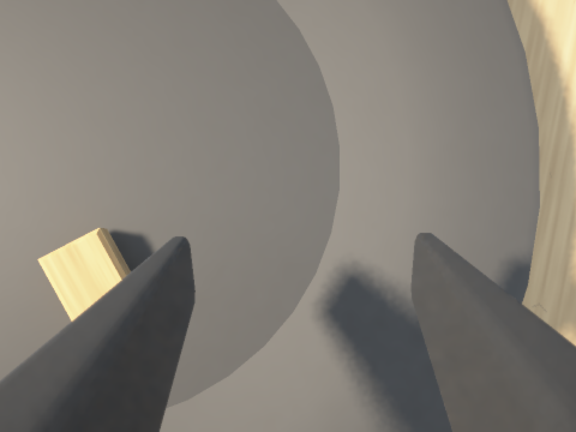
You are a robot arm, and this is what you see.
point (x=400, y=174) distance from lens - 15.8 cm
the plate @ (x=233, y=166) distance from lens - 15.8 cm
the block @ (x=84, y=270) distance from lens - 14.1 cm
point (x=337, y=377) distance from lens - 15.0 cm
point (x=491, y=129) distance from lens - 15.2 cm
